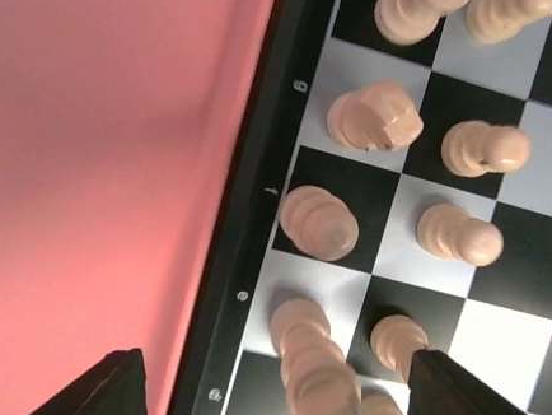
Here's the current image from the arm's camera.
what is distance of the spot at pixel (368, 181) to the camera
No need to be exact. 6 inches.
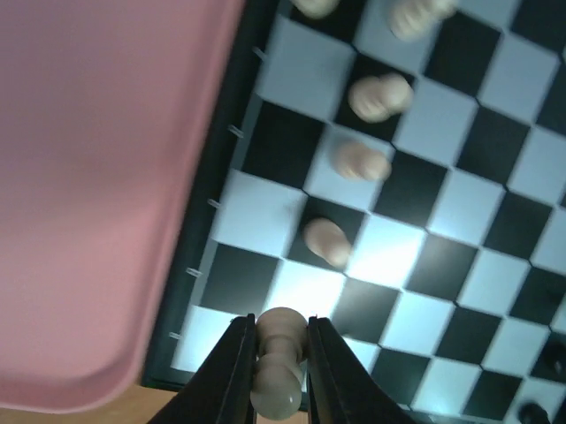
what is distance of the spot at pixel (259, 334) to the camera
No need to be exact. 4 inches.
